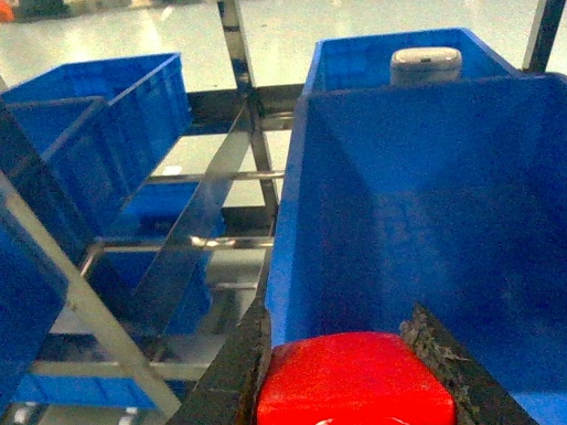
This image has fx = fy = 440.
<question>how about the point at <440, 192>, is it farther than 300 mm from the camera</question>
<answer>Yep</answer>
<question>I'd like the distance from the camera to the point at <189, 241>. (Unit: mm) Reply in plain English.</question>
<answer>The distance between the camera and the point at <189, 241> comes out to 655 mm.</answer>
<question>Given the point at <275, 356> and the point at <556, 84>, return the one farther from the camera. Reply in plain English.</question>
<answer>Of the two, the point at <275, 356> and the point at <556, 84>, the farther is the point at <556, 84>.</answer>
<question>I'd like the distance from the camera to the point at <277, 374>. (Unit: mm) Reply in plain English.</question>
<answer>Relative to the camera, the point at <277, 374> sits at a depth of 84 mm.</answer>
